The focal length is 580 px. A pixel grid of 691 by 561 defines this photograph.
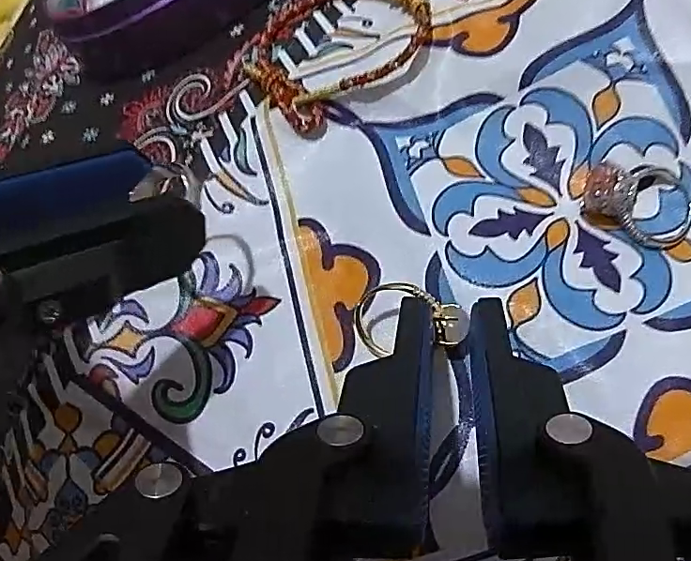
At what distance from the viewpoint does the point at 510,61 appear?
150 millimetres

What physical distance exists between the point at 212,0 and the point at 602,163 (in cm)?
14.3

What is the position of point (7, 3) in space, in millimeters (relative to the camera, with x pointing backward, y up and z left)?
(-381, 207, 290)

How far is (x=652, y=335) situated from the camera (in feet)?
0.39

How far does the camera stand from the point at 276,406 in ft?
0.45

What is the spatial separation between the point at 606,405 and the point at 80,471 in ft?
0.43

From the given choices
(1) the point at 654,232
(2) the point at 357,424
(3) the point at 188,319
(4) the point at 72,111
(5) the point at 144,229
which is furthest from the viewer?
(4) the point at 72,111

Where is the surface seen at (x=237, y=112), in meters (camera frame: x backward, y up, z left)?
(-0.172, 0.051, 0.034)

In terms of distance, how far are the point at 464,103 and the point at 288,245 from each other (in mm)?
63

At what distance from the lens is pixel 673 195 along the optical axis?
0.427 feet

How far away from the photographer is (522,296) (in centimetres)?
13.1

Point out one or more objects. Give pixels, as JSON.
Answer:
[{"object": "gold ring", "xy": [384, 317]}]

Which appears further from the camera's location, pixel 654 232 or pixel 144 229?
pixel 654 232

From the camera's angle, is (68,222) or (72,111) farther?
(72,111)

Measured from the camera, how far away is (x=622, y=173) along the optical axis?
0.14m

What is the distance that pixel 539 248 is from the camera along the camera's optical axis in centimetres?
13.6

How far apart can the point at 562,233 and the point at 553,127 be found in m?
0.03

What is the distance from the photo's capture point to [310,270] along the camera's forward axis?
0.15 meters
